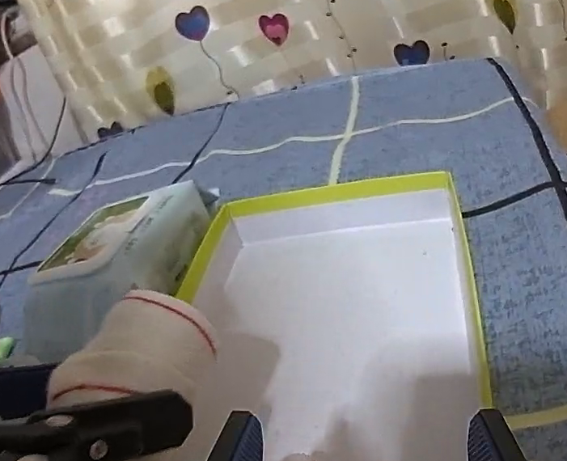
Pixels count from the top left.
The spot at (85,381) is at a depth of 14.5 centimetres.
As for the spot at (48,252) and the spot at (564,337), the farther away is the spot at (48,252).
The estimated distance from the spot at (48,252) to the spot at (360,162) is 31.3 centimetres.
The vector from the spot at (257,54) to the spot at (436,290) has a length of 49.7 centimetres.
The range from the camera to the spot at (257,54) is 65.5 centimetres.
